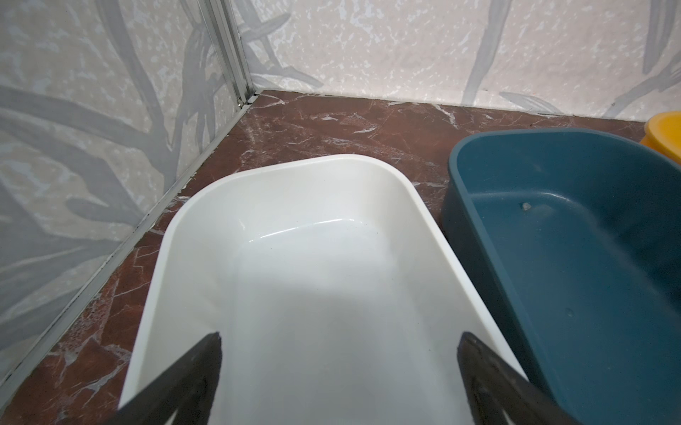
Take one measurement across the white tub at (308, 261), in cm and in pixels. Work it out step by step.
Physical size ~ 16.7 cm
Edges: (149, 289), (474, 289)
Size in the image = 474 - 149 = 325 px
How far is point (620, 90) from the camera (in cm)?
33.7
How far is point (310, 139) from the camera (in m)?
0.316
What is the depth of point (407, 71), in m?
0.377
